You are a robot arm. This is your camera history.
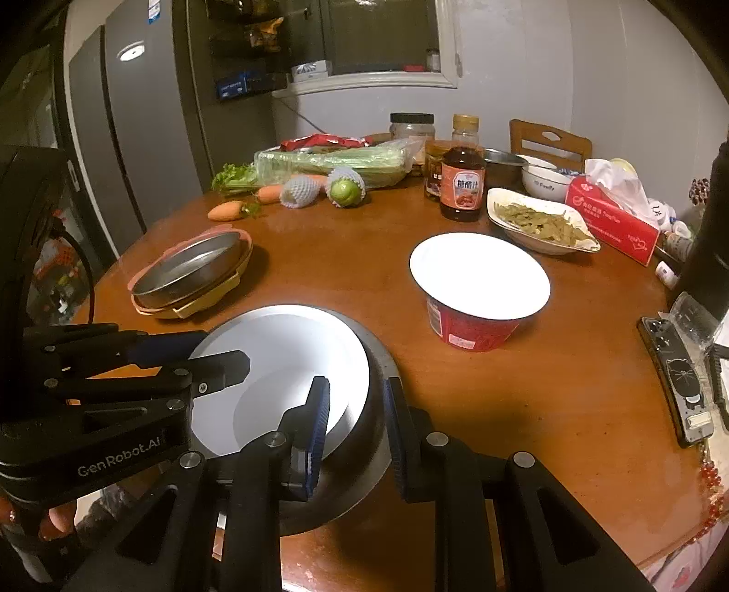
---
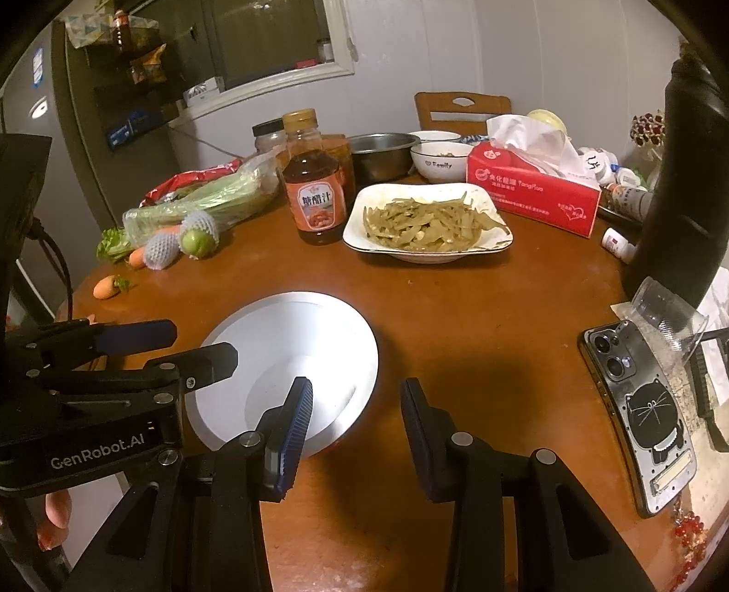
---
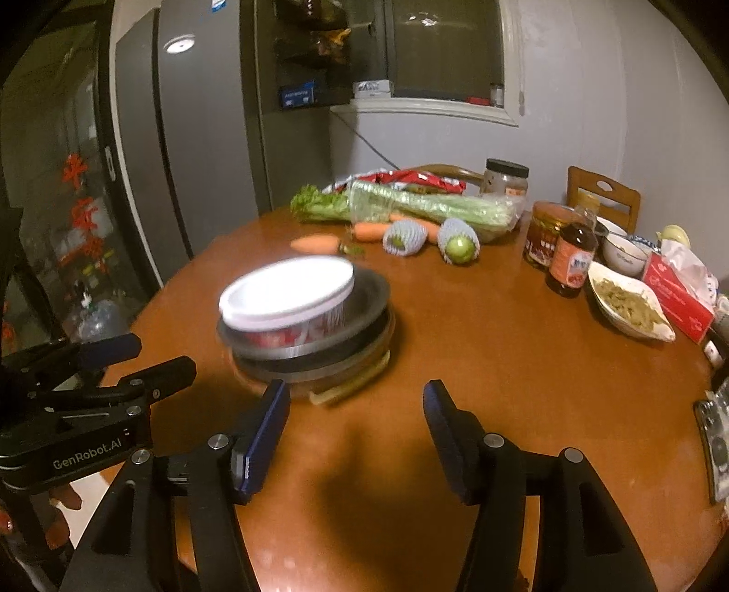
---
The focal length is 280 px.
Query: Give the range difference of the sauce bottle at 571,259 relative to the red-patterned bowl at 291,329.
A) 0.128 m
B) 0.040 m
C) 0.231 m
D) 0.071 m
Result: A
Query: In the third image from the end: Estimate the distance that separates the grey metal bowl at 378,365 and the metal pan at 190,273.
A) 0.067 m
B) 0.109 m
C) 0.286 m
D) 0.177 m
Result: D
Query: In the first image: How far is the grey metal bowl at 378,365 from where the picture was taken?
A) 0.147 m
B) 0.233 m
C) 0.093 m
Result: A
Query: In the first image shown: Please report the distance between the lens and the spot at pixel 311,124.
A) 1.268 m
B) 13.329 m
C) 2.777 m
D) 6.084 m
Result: A
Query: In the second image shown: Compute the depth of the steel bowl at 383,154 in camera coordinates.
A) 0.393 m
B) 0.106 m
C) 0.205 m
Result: A
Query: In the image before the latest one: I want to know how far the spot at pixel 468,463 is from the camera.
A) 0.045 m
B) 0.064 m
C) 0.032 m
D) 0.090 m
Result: B
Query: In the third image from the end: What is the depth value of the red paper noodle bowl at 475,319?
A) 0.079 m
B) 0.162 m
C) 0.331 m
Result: B
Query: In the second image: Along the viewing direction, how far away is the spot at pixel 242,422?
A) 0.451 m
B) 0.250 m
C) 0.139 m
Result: C
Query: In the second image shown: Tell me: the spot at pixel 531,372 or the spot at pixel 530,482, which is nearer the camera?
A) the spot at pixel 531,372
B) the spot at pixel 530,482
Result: B
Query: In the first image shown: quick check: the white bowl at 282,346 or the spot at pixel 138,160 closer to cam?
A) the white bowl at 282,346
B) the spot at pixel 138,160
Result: A
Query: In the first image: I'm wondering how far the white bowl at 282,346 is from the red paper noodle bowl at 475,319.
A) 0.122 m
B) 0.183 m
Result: A
